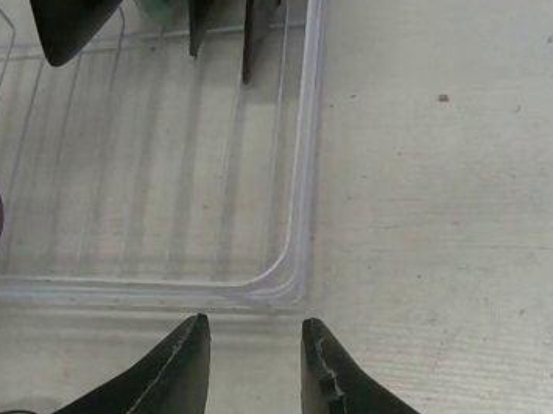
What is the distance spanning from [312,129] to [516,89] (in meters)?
0.125

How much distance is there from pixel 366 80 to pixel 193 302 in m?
0.179

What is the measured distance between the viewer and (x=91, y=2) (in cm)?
34.3

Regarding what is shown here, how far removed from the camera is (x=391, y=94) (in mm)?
391

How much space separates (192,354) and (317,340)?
0.026 meters

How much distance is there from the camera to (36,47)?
47.8 cm

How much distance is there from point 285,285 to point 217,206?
0.071 meters

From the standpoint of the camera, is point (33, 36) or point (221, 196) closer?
point (221, 196)

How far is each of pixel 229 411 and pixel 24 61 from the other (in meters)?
0.313

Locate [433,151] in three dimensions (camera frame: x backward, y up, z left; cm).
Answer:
(-37.0, 3.3, -9.4)

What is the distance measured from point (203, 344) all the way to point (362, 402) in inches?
2.40

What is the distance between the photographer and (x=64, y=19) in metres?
0.338

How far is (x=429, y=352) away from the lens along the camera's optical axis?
1.072 feet

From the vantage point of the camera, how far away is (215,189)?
0.396 m

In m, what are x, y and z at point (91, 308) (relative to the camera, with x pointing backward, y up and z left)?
(-0.386, -0.065, 0.119)

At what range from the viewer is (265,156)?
15.58 inches

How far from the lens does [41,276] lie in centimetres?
40.3

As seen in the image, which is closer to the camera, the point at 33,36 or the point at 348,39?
the point at 348,39

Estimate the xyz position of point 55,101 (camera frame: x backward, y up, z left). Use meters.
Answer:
(-0.455, 0.076, 0.162)

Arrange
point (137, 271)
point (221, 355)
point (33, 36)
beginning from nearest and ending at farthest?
point (221, 355) → point (137, 271) → point (33, 36)

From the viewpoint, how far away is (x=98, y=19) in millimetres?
360

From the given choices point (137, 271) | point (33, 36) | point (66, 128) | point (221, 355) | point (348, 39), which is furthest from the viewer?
point (33, 36)
